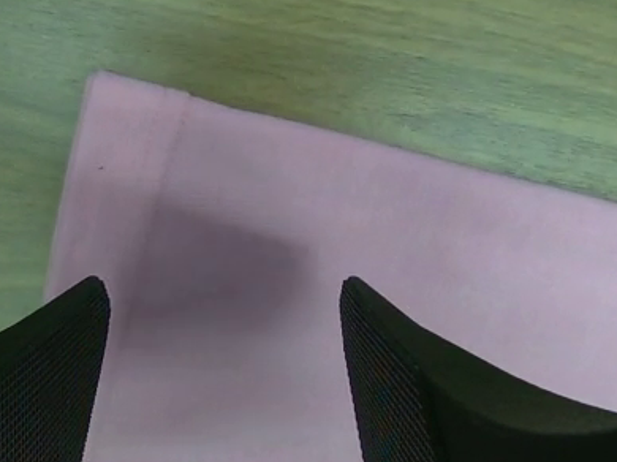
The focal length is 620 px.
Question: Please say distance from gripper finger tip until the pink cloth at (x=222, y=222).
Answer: Close to 1.0 inches.

